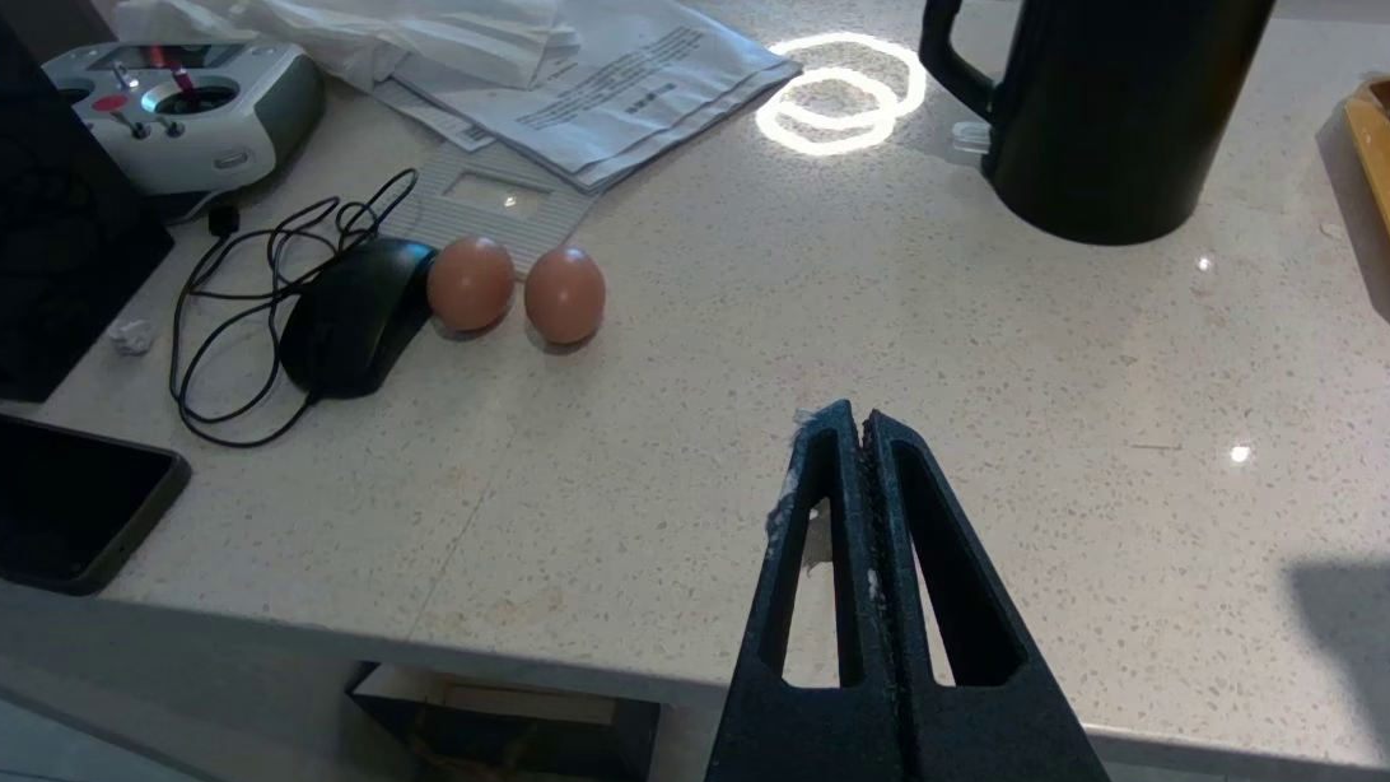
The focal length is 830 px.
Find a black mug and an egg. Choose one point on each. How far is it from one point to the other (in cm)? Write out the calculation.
Black mug: at (1106, 110), depth ≈ 45.3 cm
Egg: at (563, 294), depth ≈ 44.7 cm
Gap across the image ≈ 31.5 cm
Depth gap = 45.3 − 44.7 = 0.6 cm
Distance = √(gap across the image² + depth gap²) = √(31.5² + 0.6²) = 31.5 cm
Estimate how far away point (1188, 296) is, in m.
0.48
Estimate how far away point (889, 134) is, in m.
0.58
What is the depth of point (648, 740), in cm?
121.4
